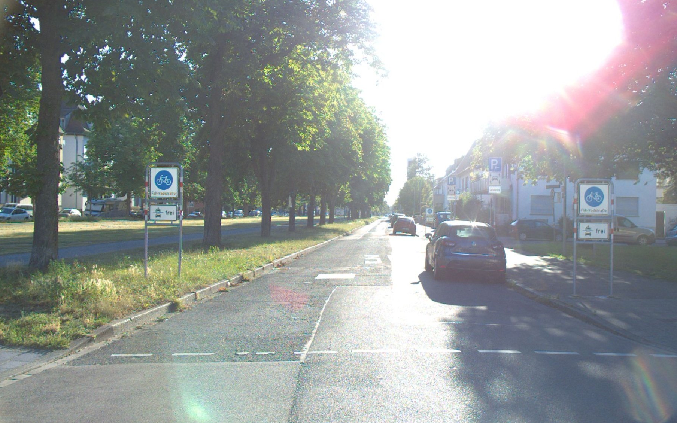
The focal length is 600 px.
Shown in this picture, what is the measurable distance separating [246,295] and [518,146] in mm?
20456

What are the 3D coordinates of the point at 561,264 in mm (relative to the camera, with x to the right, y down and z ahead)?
(7426, 1698, 19986)

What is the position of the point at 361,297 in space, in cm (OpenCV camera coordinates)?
(46, 165, 1218)

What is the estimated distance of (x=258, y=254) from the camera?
22.4 meters

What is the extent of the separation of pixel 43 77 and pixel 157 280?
4.43 metres

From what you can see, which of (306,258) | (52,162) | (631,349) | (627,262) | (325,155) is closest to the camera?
(631,349)

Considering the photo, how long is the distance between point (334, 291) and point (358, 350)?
19.9 ft

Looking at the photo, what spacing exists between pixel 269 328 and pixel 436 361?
2.97m

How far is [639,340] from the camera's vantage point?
831 centimetres

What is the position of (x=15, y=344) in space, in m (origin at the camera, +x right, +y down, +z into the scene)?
(-3.79, 1.49, 7.16)

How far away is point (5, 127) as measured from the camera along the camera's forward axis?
40171mm

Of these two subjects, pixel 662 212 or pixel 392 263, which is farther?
pixel 662 212

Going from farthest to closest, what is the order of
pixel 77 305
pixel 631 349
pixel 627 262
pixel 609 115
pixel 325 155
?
pixel 325 155 > pixel 627 262 > pixel 609 115 > pixel 77 305 > pixel 631 349

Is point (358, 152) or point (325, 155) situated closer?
point (325, 155)

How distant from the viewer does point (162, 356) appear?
7196 millimetres

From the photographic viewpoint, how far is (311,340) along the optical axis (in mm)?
8123

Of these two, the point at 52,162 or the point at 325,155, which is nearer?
the point at 52,162

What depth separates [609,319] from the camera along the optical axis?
9.61 meters

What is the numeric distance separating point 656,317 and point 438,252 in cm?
576

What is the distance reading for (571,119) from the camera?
62.8ft

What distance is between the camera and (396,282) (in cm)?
1495

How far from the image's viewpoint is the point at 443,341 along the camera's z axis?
7902mm

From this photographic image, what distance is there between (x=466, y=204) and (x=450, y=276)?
118 feet
